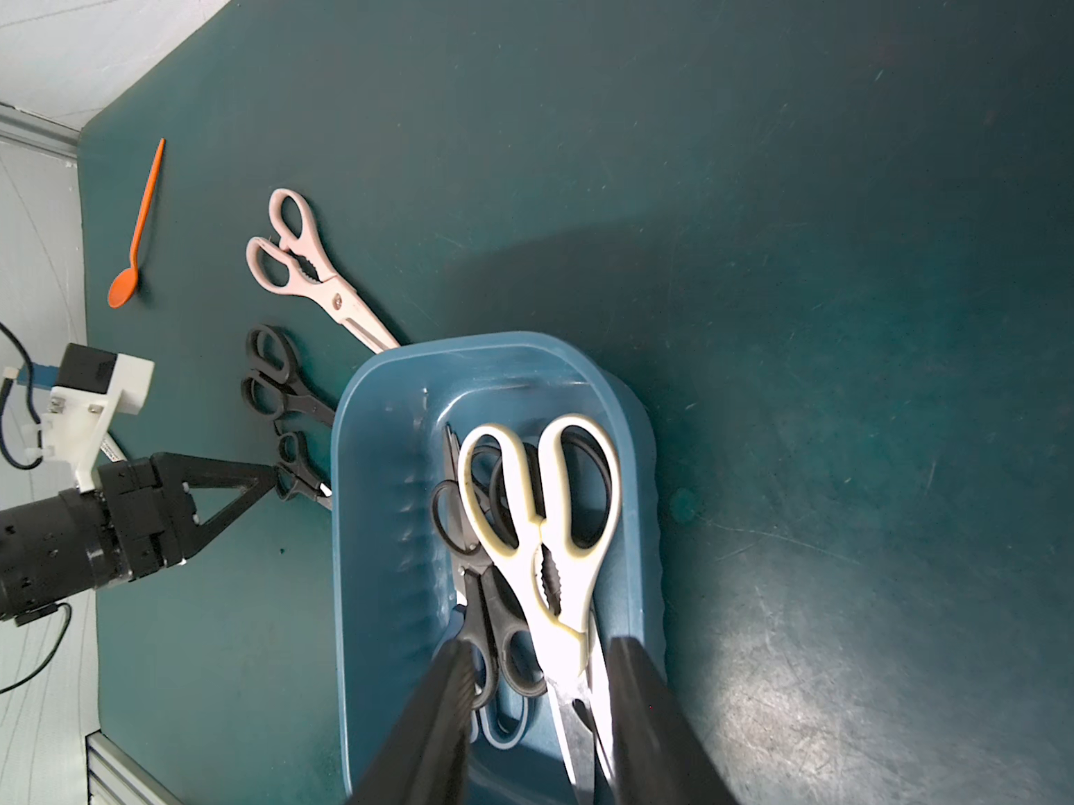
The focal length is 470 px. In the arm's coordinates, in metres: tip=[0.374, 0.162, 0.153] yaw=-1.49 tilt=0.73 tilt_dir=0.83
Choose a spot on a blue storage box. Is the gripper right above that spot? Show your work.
Blue storage box: at (515, 379)
Where the gripper would land: (521, 675)
Error right in the image ~ -0.090 m
Error up in the image ~ 0.075 m
Image right, in the arm's axes = (cos(yaw), sin(yaw)) = (cos(-1.49), sin(-1.49)) = (0.081, -0.997)
Image up, in the arm's axes = (-sin(yaw), cos(yaw)) = (0.997, 0.081)
Move = error right * image right + error up * image up = -0.090 * (0.081, -0.997) + 0.075 * (0.997, 0.081) = (0.067, 0.096) m
New position = tip + move = (0.374, 0.162) + (0.067, 0.096) = (0.441, 0.258) m
Length of the move = sqrt(0.067**2 + 0.096**2) = 0.117 m
Lined up (within 0.02 m)? 0.117 >= 0.02, so no
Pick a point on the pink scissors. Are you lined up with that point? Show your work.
Pink scissors: at (329, 290)
Where the gripper would land: (521, 675)
Error right in the image ~ -0.240 m
Error up in the image ~ 0.141 m
Image right, in the arm's axes = (cos(yaw), sin(yaw)) = (cos(-1.49), sin(-1.49)) = (0.081, -0.997)
Image up, in the arm's axes = (-sin(yaw), cos(yaw)) = (0.997, 0.081)
Move = error right * image right + error up * image up = -0.240 * (0.081, -0.997) + 0.141 * (0.997, 0.081) = (0.121, 0.251) m
New position = tip + move = (0.374, 0.162) + (0.121, 0.251) = (0.495, 0.413) m
Length of the move = sqrt(0.121**2 + 0.251**2) = 0.279 m
Lined up (within 0.02 m)? 0.279 >= 0.02, so no
